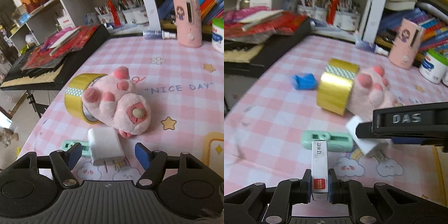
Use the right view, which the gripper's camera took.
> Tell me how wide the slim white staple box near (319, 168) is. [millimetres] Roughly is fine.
14mm
